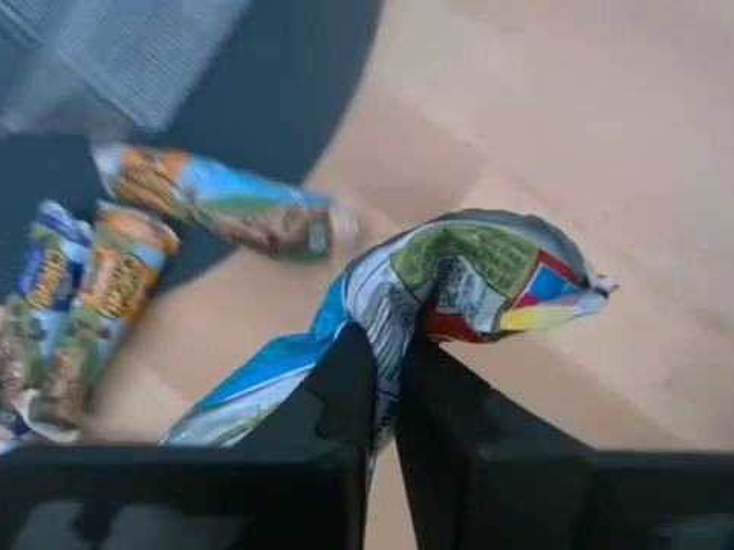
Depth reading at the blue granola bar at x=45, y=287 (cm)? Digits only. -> 24.4
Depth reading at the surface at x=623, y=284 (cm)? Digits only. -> 21.7
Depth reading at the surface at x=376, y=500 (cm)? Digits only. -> 24.1
